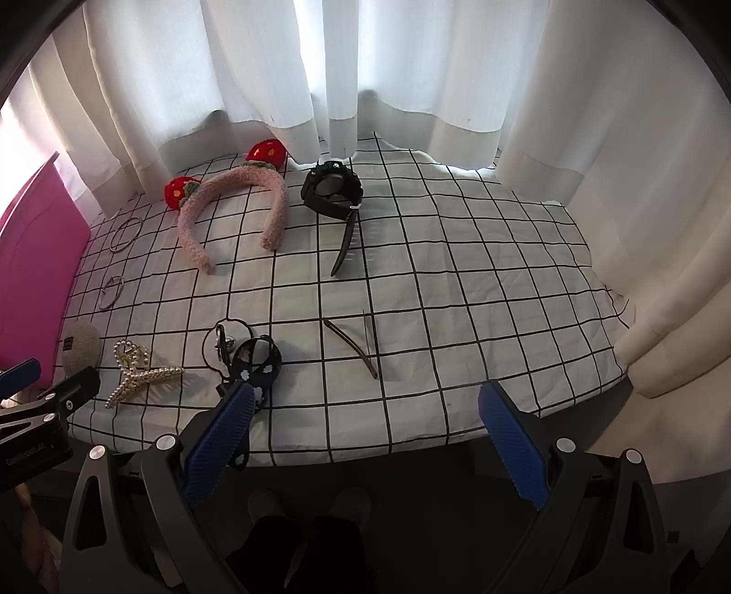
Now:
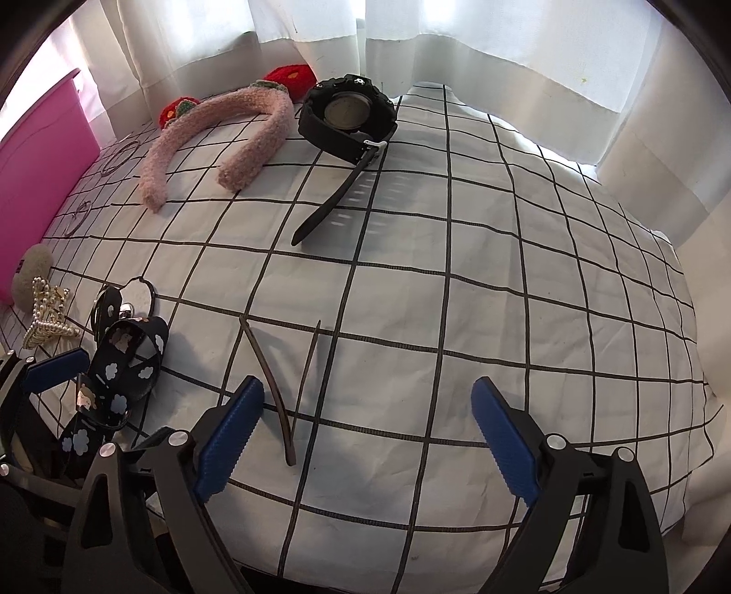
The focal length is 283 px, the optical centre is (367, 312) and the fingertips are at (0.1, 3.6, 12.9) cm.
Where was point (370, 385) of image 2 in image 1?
[396, 332]
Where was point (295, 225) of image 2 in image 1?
[329, 265]
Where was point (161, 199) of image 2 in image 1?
[212, 263]
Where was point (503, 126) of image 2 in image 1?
[422, 158]
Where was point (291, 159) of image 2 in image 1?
[301, 222]
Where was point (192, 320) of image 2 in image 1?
[285, 331]
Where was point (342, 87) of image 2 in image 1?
[327, 171]
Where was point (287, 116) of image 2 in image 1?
[286, 190]
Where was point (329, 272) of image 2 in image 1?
[356, 286]
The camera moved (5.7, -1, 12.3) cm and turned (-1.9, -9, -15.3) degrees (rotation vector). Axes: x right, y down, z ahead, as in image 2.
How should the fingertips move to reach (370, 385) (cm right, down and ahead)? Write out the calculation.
Same point in image 1: (396, 332)
Lens distortion: small
With the camera's turn undone = (396, 332) rotated by (1.9, 9, 15.3) degrees = (436, 336)
Parallax in x = 436 - 370 = 66 px
Pixels from centre = 436 - 367 = 69 px
Depth = (focal length * move right - pixels from centre * move ahead) / parallax = (283 * 5.7 - 69 * 12.3) / 66 = (1613.1 - 848.7) / 66 = 764.4 / 66 = 11.6 cm
Right of the camera = (x - centre x) * depth / focal length = (370 - 367) * 11.6 / 283 = 0.1 cm
Down from the camera = (y - centre y) * depth / focal length = (385 - 312) * 11.6 / 283 = 3.0 cm
Offset = (right, down, depth) - fingertips = (0.1, 3.0, 11.6) - (0.1, 3.6, 12.9) = (0.0, -0.6, -1.3) cm
Between the fingers? yes
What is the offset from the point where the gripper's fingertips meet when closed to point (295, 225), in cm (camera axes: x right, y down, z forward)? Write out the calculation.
Same point in image 1: (329, 265)
Lens distortion: small
With the camera's turn undone = (329, 265) rotated by (1.9, 9, 15.3) degrees = (388, 253)
Parallax in x = 388 - 295 = 93 px
Pixels from centre = 388 - 367 = 21 px
Depth = (focal length * move right - pixels from centre * move ahead) / parallax = (283 * 5.7 - 21 * 12.3) / 93 = (1613.1 - 258.3) / 93 = 1354.8 / 93 = 14.6 cm
Right of the camera ≈ -3.9 cm
Down from the camera ≈ -4.7 cm
Offset = (right, down, depth) - fingertips = (-3.9, -4.7, 14.6) - (0.1, 3.6, 12.9) = (-4.0, -8.3, 1.7) cm
Between the fingers? no
